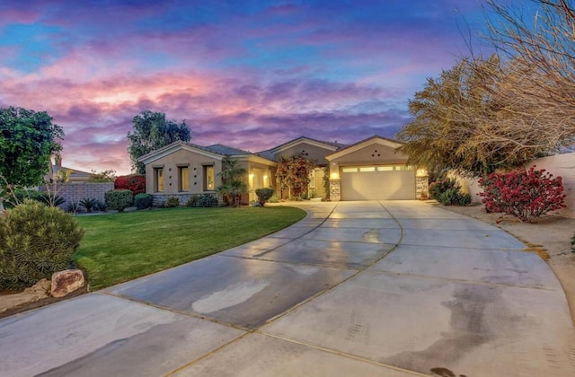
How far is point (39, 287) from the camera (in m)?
4.480
